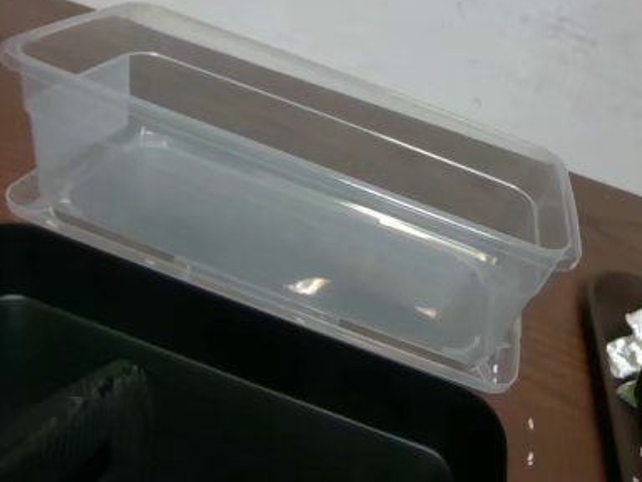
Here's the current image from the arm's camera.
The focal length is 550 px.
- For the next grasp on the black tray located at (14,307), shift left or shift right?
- Left
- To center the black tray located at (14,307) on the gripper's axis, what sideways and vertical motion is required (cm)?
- 18.9 centimetres to the left / 9.7 centimetres down
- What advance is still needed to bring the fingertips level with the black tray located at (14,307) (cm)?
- Around 14.8 centimetres
